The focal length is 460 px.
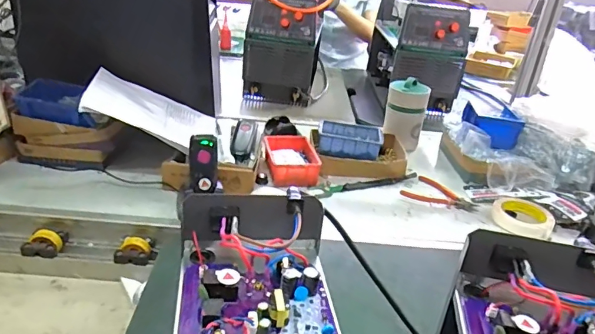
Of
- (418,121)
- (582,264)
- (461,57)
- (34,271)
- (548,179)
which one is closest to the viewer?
(582,264)

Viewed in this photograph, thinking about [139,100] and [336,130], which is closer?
[139,100]

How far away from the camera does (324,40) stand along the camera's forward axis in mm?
1930

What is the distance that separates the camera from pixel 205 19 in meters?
0.93

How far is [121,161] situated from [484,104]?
3.853ft

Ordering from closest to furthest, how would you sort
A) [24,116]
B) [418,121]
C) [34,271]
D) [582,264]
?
[582,264] < [34,271] < [24,116] < [418,121]

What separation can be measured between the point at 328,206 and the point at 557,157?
506mm

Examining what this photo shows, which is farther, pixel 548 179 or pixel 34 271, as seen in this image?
pixel 548 179

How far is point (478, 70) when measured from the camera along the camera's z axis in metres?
1.92

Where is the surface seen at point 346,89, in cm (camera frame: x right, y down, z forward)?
(16.6, -26.3, 155.0)

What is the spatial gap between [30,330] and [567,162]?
39.78 inches

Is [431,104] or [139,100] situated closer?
[139,100]

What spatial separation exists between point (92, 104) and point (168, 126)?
0.511 ft

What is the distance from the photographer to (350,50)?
195.9 cm

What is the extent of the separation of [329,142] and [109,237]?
19.29 inches

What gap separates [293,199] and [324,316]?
0.13m

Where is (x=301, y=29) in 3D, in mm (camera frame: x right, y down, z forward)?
(11, -382, 1265)

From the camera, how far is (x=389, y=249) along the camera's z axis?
2.505ft

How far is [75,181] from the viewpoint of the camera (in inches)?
33.92

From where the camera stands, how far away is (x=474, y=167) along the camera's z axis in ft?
3.21

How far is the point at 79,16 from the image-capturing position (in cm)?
96.5

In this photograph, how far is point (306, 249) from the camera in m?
0.52

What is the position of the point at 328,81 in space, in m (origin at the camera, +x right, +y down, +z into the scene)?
(0.109, -0.301, 1.599)
